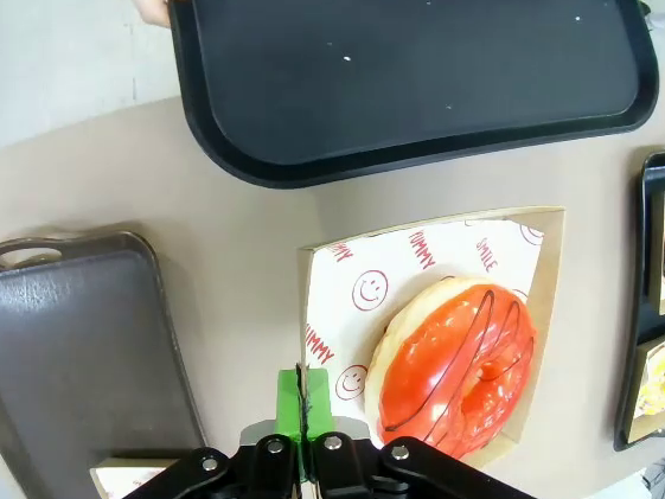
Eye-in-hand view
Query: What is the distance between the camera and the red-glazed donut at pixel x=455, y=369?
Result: approx. 162mm
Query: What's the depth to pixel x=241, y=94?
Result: approx. 237mm
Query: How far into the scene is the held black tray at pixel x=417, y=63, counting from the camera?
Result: approx. 241mm
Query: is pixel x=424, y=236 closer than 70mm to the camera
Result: nope
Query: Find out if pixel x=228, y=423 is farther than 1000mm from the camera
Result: nope
